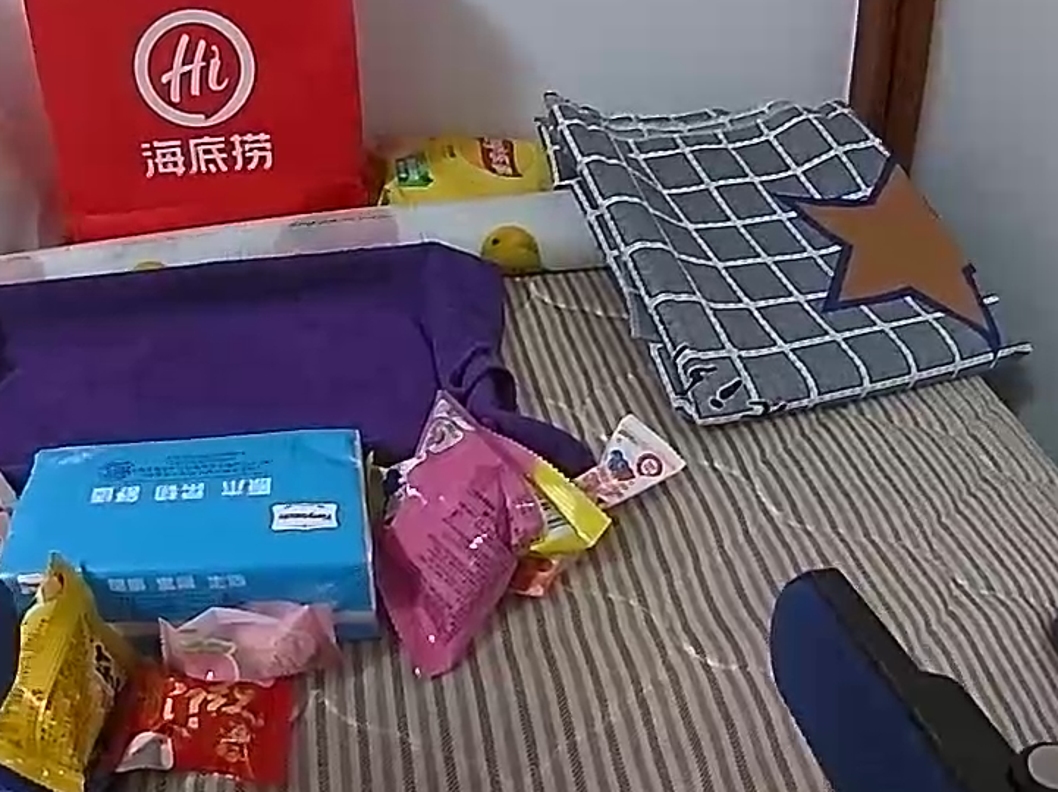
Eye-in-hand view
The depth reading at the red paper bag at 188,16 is 22.6 inches.
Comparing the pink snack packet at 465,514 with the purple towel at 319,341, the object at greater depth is the purple towel.
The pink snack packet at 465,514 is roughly 2.2 inches across.
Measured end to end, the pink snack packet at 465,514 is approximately 3.7 inches.
